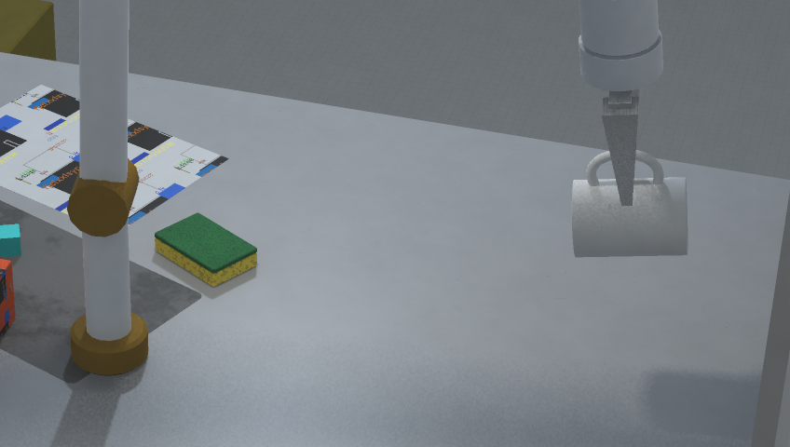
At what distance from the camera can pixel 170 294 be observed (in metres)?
2.449

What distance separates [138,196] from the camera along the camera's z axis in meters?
2.617

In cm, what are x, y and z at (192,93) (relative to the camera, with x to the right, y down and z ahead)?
(-25.4, -16.3, 282.5)

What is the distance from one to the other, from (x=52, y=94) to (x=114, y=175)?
62.7 cm

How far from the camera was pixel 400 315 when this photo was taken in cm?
243.3

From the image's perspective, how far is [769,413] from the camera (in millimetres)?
1947

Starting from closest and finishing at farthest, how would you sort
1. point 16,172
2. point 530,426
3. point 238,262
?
1. point 530,426
2. point 238,262
3. point 16,172

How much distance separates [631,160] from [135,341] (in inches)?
21.96

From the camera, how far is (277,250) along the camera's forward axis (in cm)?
253.0

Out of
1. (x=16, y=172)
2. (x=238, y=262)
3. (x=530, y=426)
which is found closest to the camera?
(x=530, y=426)

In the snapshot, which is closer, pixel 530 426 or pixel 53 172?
pixel 530 426

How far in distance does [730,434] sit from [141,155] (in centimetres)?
82.1

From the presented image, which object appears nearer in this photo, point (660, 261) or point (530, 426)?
point (530, 426)

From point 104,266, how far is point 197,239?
24.6 cm

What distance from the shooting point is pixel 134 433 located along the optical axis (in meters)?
2.243

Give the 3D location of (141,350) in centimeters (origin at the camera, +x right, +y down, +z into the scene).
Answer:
(-26.1, 13.1, 232.5)

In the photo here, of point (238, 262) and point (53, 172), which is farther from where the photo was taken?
point (53, 172)

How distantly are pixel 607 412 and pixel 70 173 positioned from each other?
2.423ft

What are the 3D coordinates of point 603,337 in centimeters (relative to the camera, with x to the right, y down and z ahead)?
(22.2, 12.2, 241.1)

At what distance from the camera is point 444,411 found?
2292 mm

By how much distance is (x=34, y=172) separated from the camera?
2.652 metres

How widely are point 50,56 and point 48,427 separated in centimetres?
233.6

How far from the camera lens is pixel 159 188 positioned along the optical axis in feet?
8.636
